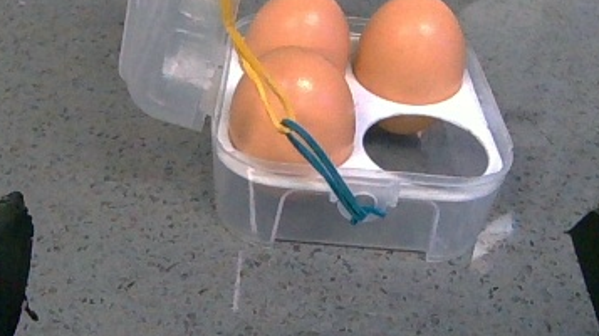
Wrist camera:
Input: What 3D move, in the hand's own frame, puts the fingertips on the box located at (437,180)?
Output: right: 5.0cm, down: 6.1cm, forward: 8.5cm
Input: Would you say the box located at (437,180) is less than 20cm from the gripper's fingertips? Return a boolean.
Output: true
